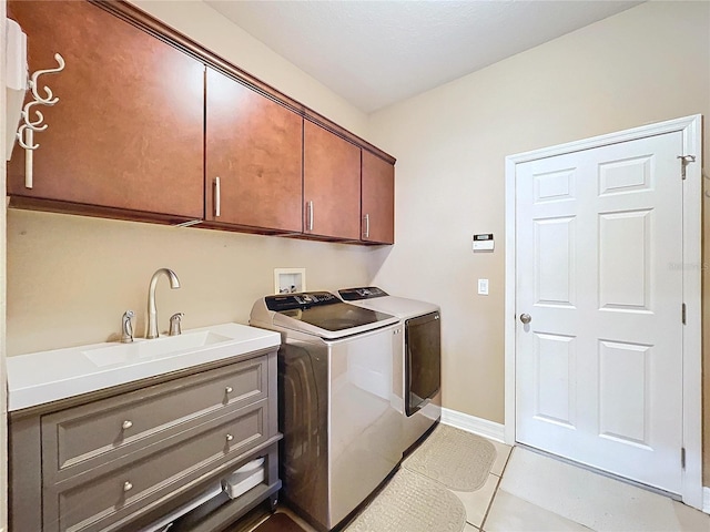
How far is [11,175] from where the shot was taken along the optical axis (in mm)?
916

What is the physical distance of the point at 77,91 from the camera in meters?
1.04

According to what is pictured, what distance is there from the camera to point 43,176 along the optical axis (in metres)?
0.98

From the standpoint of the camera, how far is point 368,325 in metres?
1.69

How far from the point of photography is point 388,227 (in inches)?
107

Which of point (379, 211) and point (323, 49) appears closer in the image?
point (323, 49)

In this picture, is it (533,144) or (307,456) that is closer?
(307,456)

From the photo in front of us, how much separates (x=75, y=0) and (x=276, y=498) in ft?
7.60

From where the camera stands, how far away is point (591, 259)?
1.89 meters

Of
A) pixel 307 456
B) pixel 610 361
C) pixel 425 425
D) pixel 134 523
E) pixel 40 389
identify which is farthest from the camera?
pixel 425 425

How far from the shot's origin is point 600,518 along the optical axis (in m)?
1.52

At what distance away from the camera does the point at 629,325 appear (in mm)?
1777

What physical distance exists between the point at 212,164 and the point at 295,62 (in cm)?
137

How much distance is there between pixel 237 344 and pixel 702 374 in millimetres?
2446

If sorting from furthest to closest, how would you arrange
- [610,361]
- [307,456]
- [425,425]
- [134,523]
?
[425,425], [610,361], [307,456], [134,523]

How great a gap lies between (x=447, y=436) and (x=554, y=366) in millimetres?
948

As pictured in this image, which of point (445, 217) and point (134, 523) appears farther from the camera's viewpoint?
point (445, 217)

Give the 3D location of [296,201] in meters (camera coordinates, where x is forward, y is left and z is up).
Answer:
(1.82, 0.36, 0.40)

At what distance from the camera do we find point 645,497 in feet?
5.43

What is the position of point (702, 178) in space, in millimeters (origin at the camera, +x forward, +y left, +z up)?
(1578, -1875, 470)

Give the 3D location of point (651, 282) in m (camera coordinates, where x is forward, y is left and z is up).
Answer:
(1.71, -1.73, -0.09)

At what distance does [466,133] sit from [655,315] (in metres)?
1.74

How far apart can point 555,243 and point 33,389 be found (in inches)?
104
